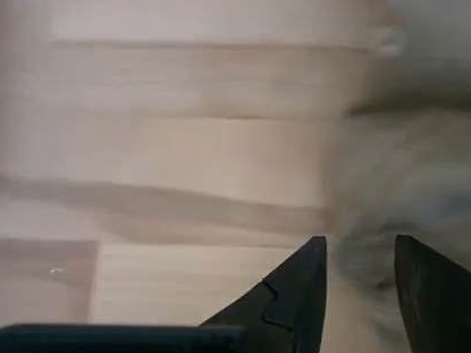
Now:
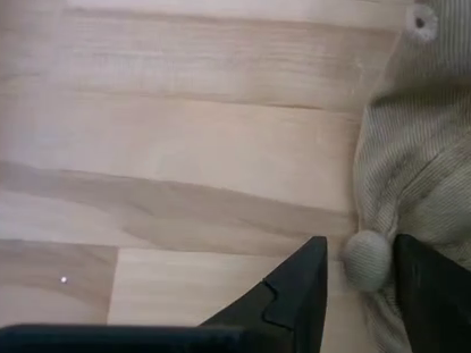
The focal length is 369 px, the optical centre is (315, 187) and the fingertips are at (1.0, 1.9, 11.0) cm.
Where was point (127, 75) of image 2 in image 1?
[101, 100]
